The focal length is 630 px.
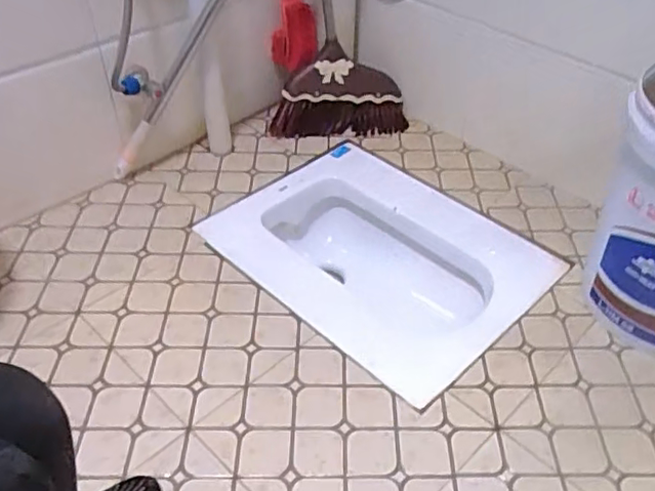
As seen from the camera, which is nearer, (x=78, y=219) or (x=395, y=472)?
(x=395, y=472)

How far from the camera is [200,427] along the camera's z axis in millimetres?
886

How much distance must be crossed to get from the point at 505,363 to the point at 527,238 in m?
0.33

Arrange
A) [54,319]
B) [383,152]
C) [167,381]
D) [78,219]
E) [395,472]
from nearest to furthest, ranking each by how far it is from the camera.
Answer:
1. [395,472]
2. [167,381]
3. [54,319]
4. [78,219]
5. [383,152]

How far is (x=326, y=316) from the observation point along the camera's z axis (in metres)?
1.38

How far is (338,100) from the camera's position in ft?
4.97

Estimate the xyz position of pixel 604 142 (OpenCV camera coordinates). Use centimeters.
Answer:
(74.3, -27.5, 166.1)

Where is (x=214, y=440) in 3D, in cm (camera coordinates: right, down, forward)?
(-15.6, 27.1, 87.5)

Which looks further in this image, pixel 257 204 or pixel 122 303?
pixel 257 204

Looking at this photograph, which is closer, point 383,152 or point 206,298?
point 206,298

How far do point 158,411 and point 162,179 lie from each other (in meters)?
0.61

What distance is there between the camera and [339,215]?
1409 millimetres

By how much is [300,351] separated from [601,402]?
1.521 feet

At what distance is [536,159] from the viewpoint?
177.0 centimetres

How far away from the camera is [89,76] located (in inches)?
51.60

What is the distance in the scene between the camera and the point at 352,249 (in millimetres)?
1398

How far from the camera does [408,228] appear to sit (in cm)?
131.0

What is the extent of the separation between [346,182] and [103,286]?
0.55 metres

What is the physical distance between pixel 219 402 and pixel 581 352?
57.0 centimetres

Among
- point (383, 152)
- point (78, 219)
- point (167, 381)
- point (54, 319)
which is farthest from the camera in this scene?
point (383, 152)

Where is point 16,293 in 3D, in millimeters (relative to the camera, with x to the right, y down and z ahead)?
(-526, 82, 1086)

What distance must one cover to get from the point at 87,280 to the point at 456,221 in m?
0.70

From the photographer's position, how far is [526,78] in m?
1.59
